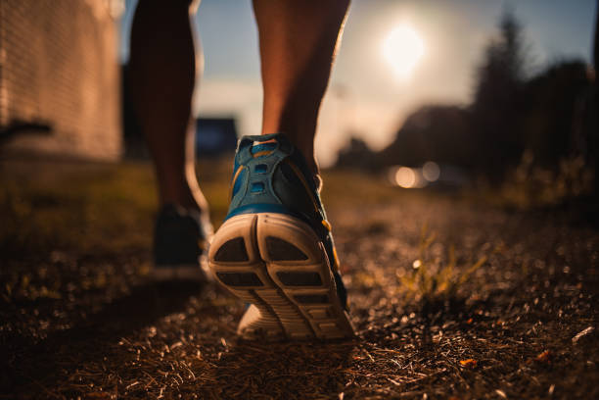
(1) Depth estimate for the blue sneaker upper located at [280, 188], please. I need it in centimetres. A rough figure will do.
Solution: 42
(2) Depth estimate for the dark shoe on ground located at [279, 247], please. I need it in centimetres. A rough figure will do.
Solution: 38
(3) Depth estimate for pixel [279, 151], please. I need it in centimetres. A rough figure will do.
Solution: 43
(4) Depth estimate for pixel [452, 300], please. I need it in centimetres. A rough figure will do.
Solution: 53
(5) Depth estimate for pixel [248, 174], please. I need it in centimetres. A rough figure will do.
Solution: 44
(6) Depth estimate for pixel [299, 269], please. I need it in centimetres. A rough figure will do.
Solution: 39
